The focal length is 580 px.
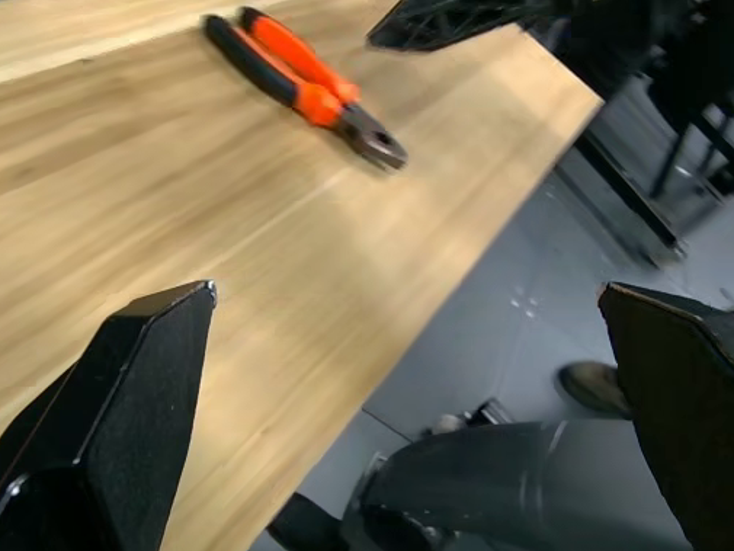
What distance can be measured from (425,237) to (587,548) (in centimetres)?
24.8

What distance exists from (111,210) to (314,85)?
0.15m

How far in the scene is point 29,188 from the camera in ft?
0.79

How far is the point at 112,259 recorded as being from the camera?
0.24 meters

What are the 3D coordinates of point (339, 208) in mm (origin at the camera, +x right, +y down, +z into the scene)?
(-15, -37, 317)

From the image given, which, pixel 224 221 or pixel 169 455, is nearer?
pixel 169 455

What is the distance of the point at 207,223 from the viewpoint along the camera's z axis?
0.895ft

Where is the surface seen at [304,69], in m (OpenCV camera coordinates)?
(-0.039, -0.129, 0.355)

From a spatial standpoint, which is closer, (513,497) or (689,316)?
(689,316)

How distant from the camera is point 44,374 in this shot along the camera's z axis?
8.02 inches

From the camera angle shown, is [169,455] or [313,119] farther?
[313,119]

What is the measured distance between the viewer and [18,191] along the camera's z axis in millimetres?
237

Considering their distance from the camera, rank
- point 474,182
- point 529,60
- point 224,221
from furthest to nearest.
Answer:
point 529,60 → point 474,182 → point 224,221

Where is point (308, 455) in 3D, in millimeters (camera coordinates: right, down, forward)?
(-24, 74, 236)

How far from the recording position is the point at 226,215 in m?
0.28

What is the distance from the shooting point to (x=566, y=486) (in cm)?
39.3

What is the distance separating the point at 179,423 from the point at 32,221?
0.617 feet

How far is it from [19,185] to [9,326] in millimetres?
67

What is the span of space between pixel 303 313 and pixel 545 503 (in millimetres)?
250

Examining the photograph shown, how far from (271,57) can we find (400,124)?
9.4 centimetres

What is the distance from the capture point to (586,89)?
1.810 ft

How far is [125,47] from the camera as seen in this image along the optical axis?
0.31 m

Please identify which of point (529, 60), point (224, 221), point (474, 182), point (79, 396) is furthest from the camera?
point (529, 60)
